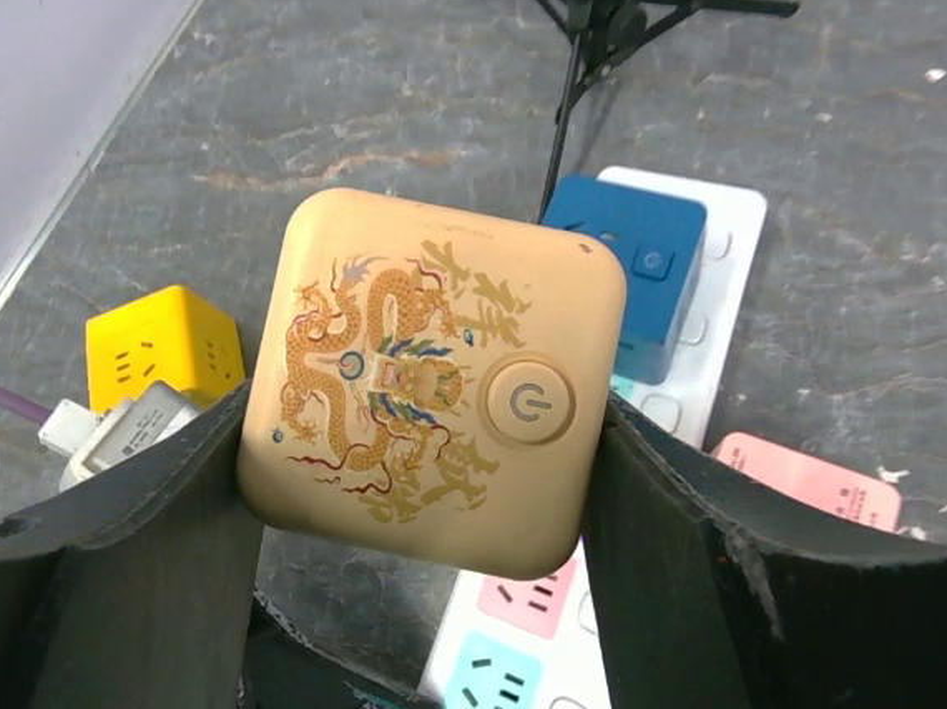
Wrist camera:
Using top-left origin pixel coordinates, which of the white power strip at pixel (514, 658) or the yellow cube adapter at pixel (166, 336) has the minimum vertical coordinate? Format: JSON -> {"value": "the yellow cube adapter"}
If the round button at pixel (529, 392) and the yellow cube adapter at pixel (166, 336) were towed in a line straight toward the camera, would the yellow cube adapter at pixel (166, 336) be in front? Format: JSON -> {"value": "no"}
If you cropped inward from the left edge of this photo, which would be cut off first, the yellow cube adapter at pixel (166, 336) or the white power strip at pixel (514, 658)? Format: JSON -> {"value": "the yellow cube adapter"}
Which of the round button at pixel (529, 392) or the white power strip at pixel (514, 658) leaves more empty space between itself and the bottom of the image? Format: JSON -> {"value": "the round button"}
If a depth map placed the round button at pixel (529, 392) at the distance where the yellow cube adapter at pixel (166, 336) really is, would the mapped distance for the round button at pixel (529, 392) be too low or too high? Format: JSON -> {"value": "too high"}
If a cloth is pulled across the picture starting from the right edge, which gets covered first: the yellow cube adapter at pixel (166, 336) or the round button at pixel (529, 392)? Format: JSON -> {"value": "the round button"}
